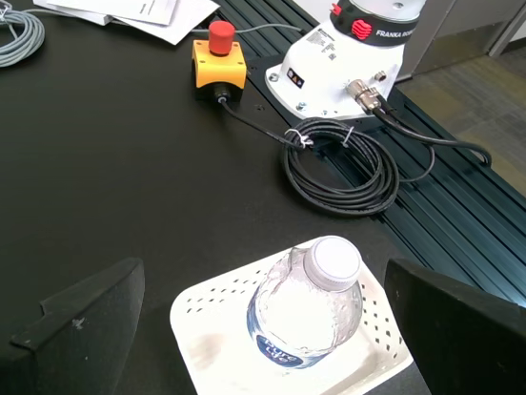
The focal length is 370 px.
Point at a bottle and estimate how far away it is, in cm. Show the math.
Position in the image: (307, 304)
Opposite edges: (275, 265), (347, 340)
Apparent span = √((347 - 275)² + (340 - 265)²) = 104 px
True span ≈ 6.1 cm
Distance = focal length × true span / apparent span = 370 × 6.1 / 104 = 21.7 cm
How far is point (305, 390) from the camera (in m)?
0.34
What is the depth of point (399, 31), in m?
0.51
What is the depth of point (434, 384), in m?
0.08
